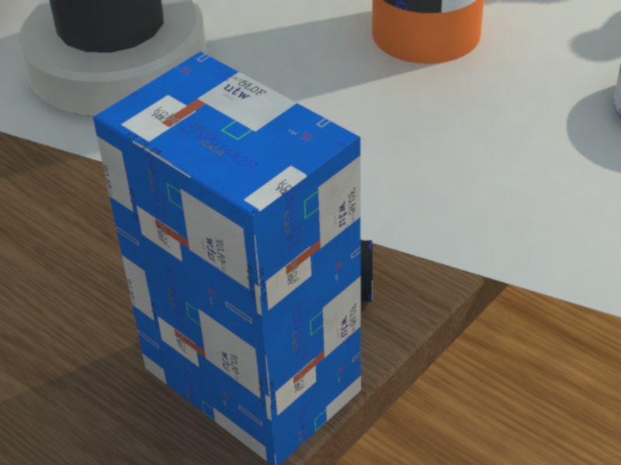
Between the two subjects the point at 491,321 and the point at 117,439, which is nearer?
the point at 117,439

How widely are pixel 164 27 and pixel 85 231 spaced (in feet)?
0.54

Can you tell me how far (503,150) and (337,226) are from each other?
0.830ft

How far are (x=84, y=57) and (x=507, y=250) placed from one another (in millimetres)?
295

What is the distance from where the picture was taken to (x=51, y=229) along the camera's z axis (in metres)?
0.65

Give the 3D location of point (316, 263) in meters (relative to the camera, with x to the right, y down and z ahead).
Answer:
(0.002, 0.013, 0.468)

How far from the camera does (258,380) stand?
48.9cm

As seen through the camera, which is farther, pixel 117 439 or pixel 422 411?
pixel 422 411

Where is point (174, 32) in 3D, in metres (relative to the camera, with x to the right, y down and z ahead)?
(-0.089, -0.130, 0.734)

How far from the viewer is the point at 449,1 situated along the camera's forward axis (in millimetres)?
727

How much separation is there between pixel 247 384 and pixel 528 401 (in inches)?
38.31

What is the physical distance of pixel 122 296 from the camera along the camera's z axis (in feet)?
2.01

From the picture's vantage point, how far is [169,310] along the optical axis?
51.5 cm

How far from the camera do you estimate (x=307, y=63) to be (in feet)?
2.51

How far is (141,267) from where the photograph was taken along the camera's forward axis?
510 millimetres

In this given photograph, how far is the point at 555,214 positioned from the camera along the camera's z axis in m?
0.65

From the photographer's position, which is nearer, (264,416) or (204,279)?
(204,279)
